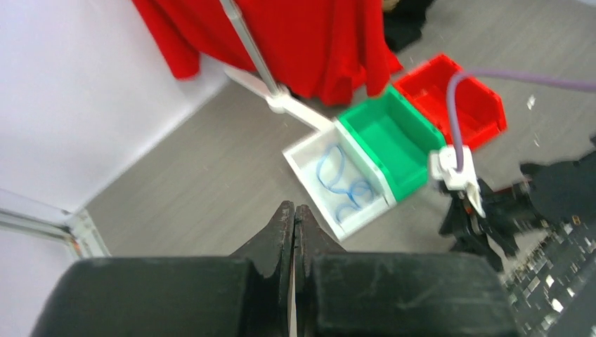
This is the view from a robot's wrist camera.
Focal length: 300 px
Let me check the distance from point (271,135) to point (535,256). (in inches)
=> 20.5 in
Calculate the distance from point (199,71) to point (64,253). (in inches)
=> 20.5 in
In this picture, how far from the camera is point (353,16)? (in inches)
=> 16.0 in
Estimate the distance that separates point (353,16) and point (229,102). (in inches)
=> 16.3 in
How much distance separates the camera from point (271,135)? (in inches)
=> 26.5 in
